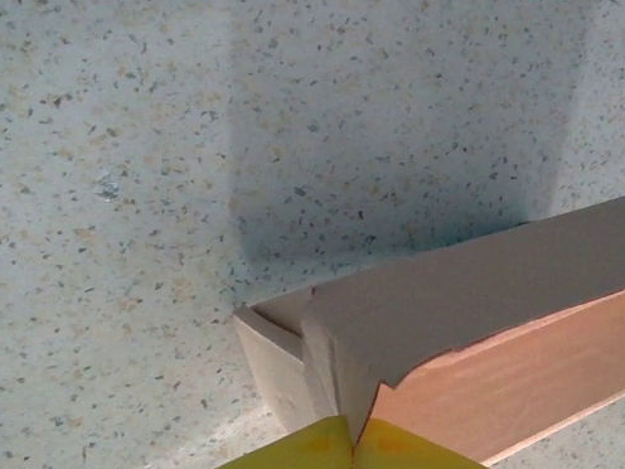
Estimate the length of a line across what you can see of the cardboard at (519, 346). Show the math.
Actual span: about 5.8 cm
Edge pixels: (488, 236), (544, 434)
Apparent span = sqrt((544 - 488)^2 + (434 - 236)^2) = 206 px
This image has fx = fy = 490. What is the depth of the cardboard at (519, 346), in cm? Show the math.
Depth = focal length * actual span / apparent span = 490 * 5.8 / 206 = 13.8 cm
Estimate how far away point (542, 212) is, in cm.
25.3
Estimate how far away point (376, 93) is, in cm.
20.9
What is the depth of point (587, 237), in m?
0.136
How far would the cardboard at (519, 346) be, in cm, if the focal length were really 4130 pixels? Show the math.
Depth = focal length * actual span / apparent span = 4130 * 5.8 / 206 = 116.3 cm
